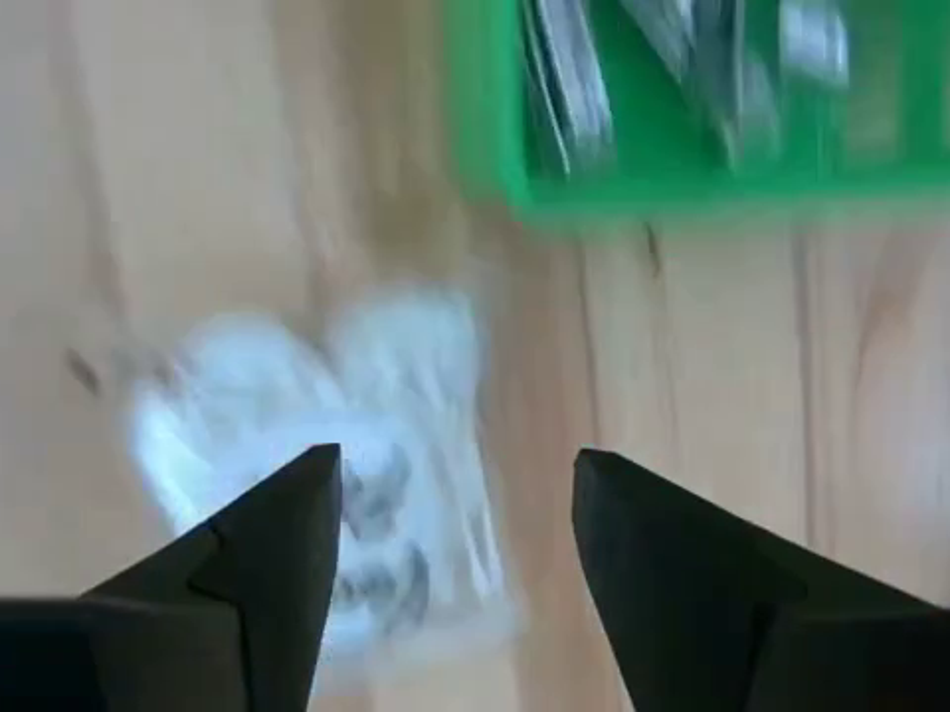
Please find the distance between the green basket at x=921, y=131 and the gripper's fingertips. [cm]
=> 17.3
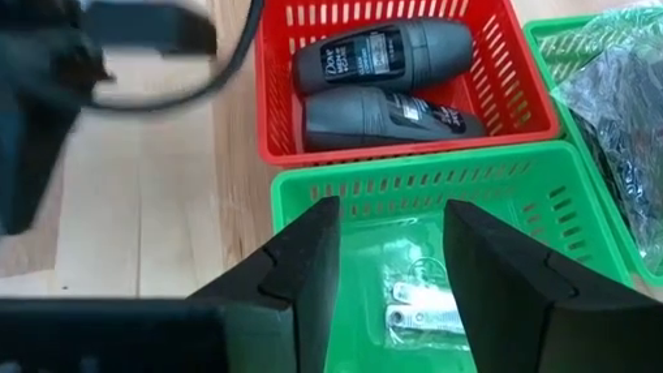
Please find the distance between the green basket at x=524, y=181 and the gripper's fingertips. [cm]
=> 15.1
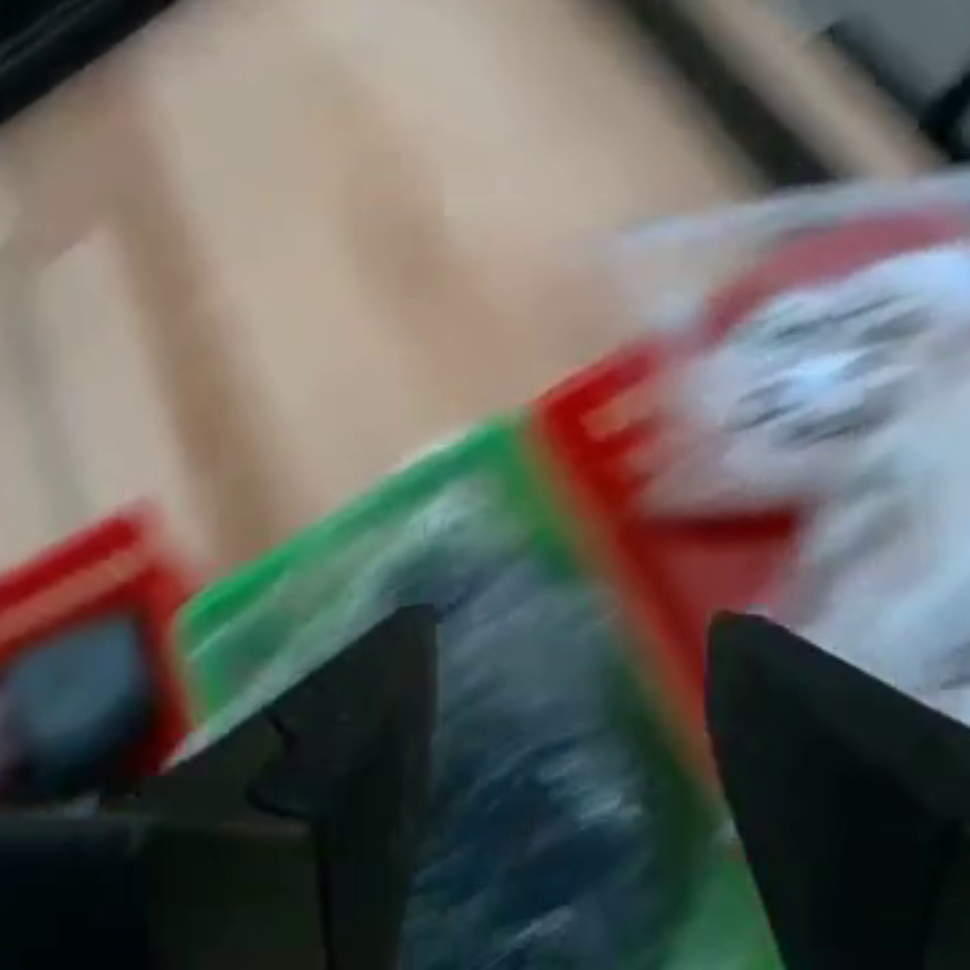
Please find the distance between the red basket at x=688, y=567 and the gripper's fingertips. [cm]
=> 11.1
